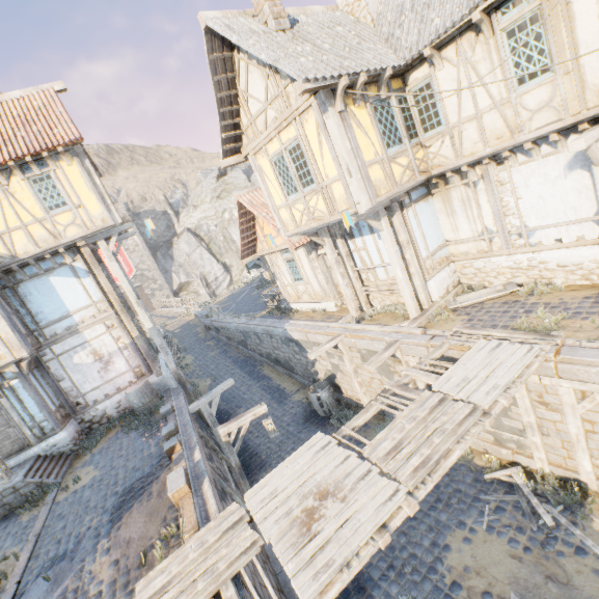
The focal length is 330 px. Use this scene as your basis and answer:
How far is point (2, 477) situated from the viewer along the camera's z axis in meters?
7.26

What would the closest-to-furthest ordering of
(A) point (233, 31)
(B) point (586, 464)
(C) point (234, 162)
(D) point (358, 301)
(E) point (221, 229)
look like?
1. (B) point (586, 464)
2. (A) point (233, 31)
3. (C) point (234, 162)
4. (D) point (358, 301)
5. (E) point (221, 229)

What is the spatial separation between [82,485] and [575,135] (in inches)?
626

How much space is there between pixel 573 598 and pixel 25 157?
703 inches

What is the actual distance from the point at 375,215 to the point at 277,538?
319 inches

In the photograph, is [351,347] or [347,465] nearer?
[347,465]

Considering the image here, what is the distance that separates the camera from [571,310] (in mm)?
8004

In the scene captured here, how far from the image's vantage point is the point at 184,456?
28.6 ft

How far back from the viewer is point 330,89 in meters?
7.93

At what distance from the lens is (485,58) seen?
7.80 m

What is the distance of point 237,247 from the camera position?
46.6 meters

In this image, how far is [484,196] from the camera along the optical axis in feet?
32.2

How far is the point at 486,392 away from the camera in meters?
6.28

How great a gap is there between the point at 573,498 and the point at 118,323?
48.4 ft

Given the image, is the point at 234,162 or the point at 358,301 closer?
the point at 234,162

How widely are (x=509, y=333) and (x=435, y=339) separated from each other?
172 centimetres

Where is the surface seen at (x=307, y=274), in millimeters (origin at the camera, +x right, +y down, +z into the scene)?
(378, -1155, 15365)

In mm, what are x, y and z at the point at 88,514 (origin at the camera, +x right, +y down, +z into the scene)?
(-5305, 5406, 8278)

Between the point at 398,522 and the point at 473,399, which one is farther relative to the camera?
the point at 473,399

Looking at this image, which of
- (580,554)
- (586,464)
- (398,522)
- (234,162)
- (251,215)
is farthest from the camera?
(251,215)

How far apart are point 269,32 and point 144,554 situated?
12074mm

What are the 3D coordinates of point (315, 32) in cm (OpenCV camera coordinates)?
(43, -741, 919)

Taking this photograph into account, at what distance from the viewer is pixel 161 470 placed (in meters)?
8.77
